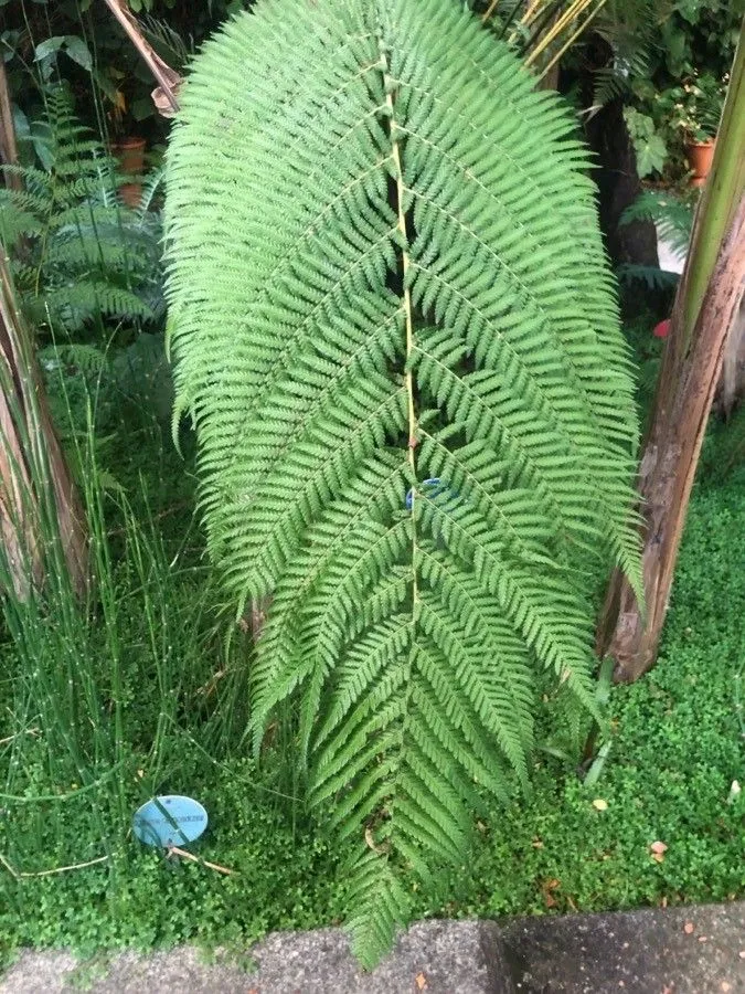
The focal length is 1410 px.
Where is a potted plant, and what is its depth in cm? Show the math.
Position in the image: (700, 122)
Endpoints: (696, 186), (704, 74)
Apparent size = √((704 - 696)² + (186 - 74)²) = 112 px
Physical size ≈ 30.4 cm
Distance = focal length × physical size / apparent size = 1410 × 30.4 / 112 = 382.7 cm
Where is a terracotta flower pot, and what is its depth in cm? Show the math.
Position in the image: (130, 167)
Endpoints: (129, 138), (132, 207)
Apparent size = √((132 - 129)² + (207 - 138)²) = 69 px
Physical size ≈ 17.6 cm
Distance = focal length × physical size / apparent size = 1410 × 17.6 / 69 = 359.7 cm
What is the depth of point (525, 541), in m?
1.722
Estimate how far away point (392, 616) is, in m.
1.718
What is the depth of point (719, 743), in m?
2.293
